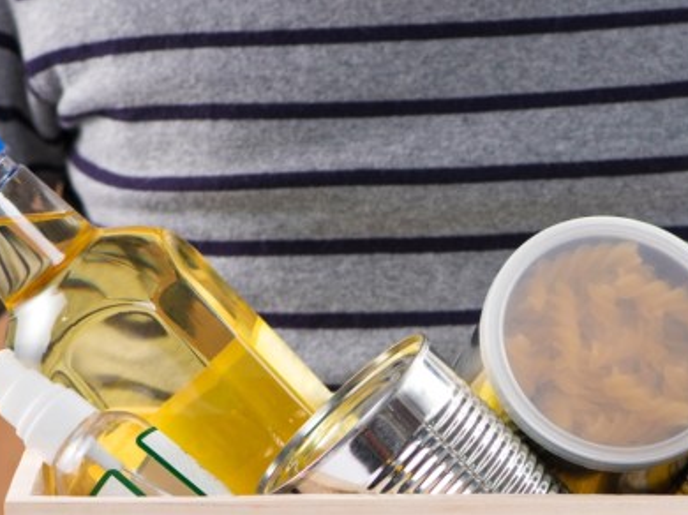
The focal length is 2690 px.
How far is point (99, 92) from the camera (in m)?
1.257
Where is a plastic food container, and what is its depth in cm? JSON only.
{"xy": [613, 344], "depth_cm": 102.7}
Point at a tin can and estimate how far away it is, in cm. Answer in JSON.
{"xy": [406, 436], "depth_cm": 97.3}
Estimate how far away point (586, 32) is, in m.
1.220
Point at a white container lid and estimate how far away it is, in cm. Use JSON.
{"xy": [630, 330], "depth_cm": 102.9}
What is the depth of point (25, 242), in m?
1.047
